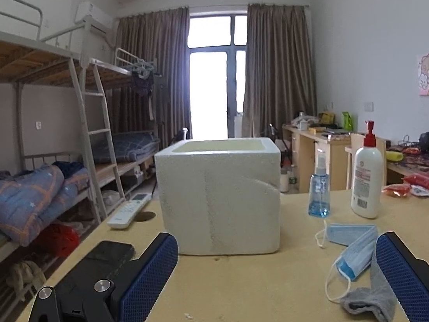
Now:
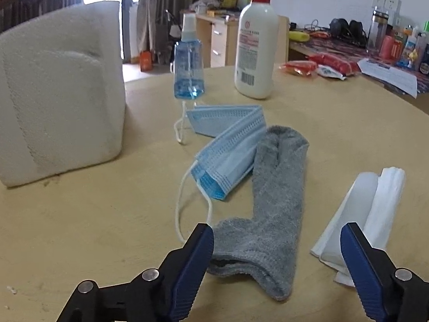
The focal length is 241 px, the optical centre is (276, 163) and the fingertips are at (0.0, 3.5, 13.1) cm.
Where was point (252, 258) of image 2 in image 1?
[374, 303]
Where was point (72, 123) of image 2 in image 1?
[252, 225]
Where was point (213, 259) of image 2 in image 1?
[351, 305]
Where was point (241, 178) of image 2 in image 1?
[364, 268]
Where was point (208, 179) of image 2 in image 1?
[346, 267]
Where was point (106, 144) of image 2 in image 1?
[271, 242]
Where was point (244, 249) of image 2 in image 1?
[370, 299]
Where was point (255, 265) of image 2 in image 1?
[375, 306]
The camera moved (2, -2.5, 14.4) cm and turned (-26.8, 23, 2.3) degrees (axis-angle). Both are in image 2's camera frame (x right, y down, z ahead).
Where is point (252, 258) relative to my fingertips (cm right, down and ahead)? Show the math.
In image 1: (374, 303)
Lens distortion: too large to triangulate
Depth by eye ≈ 12.9 cm
Right of the camera ≈ -1.3 cm
Down from the camera ≈ 5.4 cm
Offset = (right, down, depth) − fingertips = (-1.3, 5.4, 12.9) − (0.0, 3.5, 13.1) = (-1.3, 1.9, -0.2) cm
Between the fingers? maybe
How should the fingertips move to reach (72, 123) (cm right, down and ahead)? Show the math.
In image 1: (252, 225)
Lens distortion: too large to triangulate
Depth by eye ≈ 16.0 cm
Right of the camera ≈ -18.8 cm
Down from the camera ≈ -3.8 cm
Offset = (right, down, depth) − fingertips = (-18.8, -3.8, 16.0) − (0.0, 3.5, 13.1) = (-18.8, -7.3, 2.9) cm
Between the fingers? no
